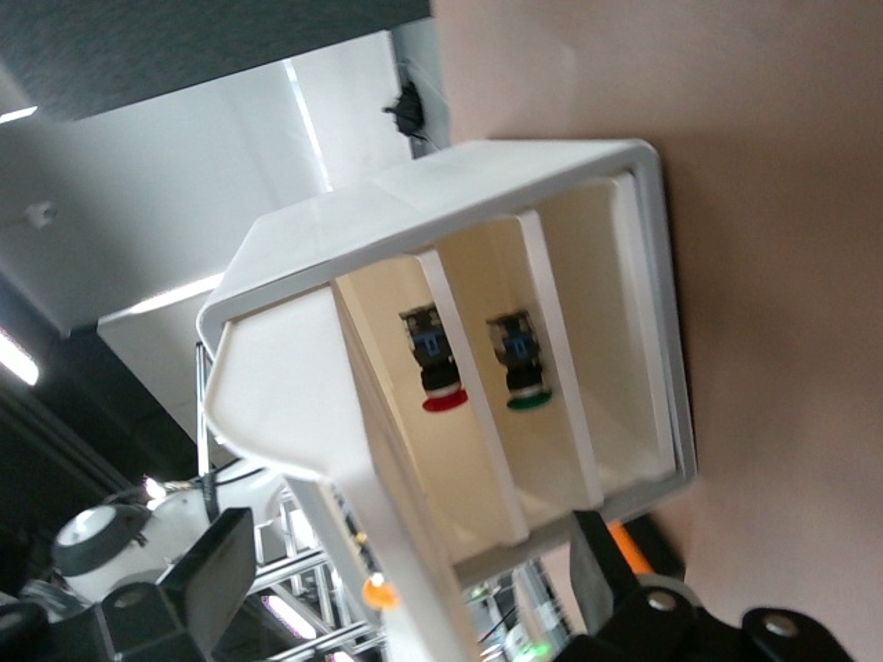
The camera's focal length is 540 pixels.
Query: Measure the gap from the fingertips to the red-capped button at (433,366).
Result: 23.7 cm.
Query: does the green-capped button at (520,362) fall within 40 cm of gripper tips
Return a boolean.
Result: True
